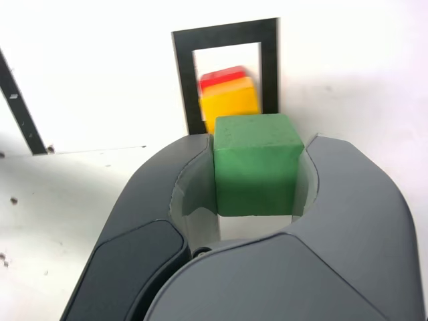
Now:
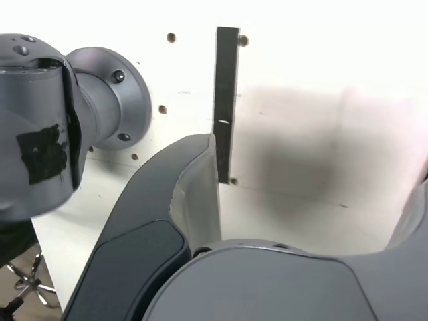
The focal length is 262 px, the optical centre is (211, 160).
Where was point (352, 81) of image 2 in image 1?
[90, 34]
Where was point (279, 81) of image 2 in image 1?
[37, 49]
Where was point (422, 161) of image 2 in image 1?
[176, 89]
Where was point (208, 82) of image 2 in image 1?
out of view
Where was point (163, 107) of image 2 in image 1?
out of view
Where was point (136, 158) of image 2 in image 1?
out of view
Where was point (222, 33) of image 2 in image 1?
out of view
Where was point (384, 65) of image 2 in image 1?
[105, 15]
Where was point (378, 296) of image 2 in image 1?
on the gripper
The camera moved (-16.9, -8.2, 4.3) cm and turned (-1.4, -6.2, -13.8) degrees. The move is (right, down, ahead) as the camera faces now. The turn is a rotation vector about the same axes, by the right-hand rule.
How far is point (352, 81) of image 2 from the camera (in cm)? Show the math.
Match in image 1: (90, 34)
Lens distortion: small
With the camera's turn undone = (90, 34) rotated by (1.4, 6.2, 13.8) degrees = (154, 9)
Parallax in x = 154 - 352 = -198 px
Pixels from centre = 154 - 211 = -57 px
Depth = (focal length × move right - pixels from centre × move ahead) / parallax = (262 × (-16.9) - (-57) × 4.3) / (-198) = (-4427.8 - (-245.1)) / (-198) = -4182.7 / (-198) = 21.1 cm
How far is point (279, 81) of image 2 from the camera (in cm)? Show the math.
Match in image 1: (37, 49)
Lens distortion: small
With the camera's turn undone = (37, 49) rotated by (1.4, 6.2, 13.8) degrees = (103, 15)
Parallax in x = 103 - 279 = -176 px
Pixels from centre = 103 - 211 = -108 px
Depth = (focal length × move right - pixels from centre × move ahead) / parallax = (262 × (-16.9) - (-108) × 4.3) / (-176) = (-4427.8 - (-464.4)) / (-176) = -3963.4 / (-176) = 22.5 cm
